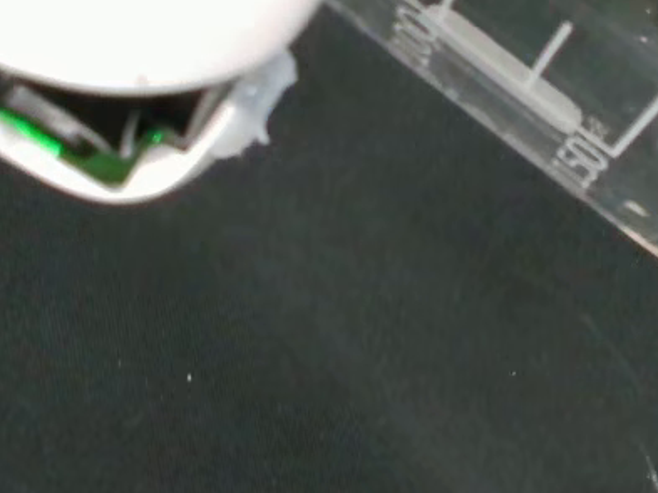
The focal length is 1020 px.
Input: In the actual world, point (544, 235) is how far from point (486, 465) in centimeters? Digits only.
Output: 5.5
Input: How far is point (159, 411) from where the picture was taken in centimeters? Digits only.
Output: 21.3
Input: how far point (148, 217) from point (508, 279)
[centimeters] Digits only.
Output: 8.3
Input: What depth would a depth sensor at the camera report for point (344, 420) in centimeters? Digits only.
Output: 22.1
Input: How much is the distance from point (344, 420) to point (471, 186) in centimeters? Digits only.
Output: 6.2
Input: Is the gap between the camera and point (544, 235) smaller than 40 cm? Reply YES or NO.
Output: YES
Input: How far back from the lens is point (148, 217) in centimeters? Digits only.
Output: 22.0
